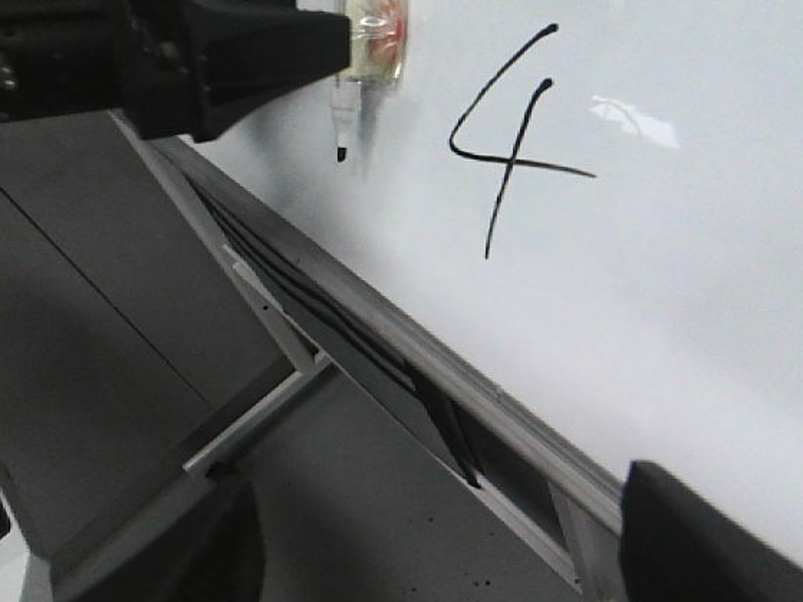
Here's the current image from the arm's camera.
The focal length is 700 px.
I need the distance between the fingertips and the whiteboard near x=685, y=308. About 16.0 centimetres.
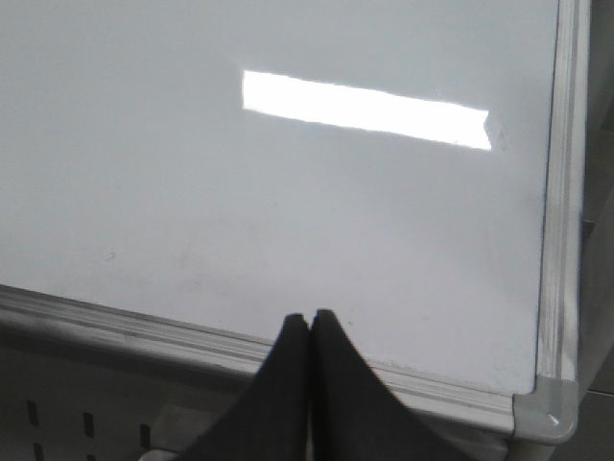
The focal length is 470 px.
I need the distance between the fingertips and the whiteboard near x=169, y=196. About 16.4 centimetres.
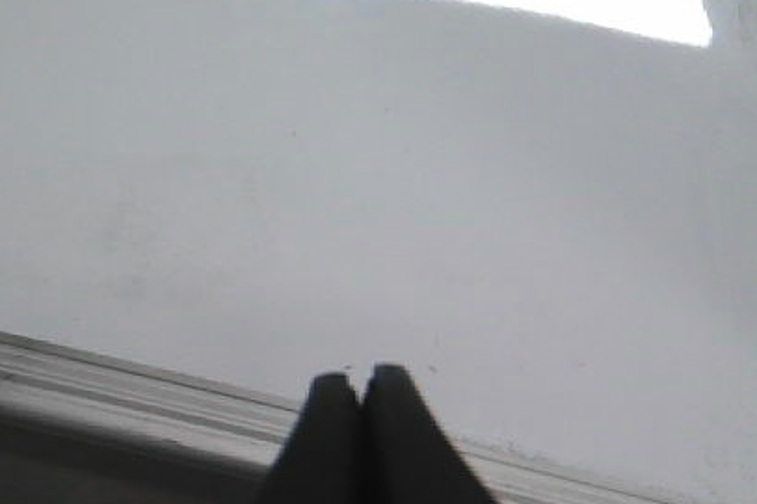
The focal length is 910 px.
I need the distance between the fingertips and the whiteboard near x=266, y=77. About 15.5 centimetres.
